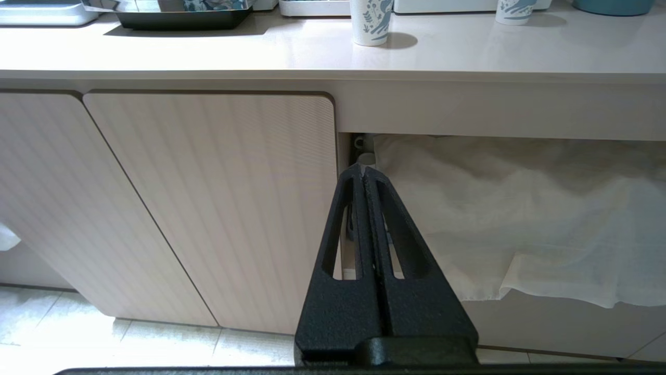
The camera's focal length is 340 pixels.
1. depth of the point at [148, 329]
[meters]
I'd say 1.140 m.
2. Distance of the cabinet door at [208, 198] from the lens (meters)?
The depth is 0.666 m.
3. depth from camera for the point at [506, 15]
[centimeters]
I'd say 56.9 cm.
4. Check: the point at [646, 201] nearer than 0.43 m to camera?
No
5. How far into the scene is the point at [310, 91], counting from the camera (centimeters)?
49.6 cm from the camera.
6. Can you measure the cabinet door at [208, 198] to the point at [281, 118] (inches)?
The distance is about 10.0 in.
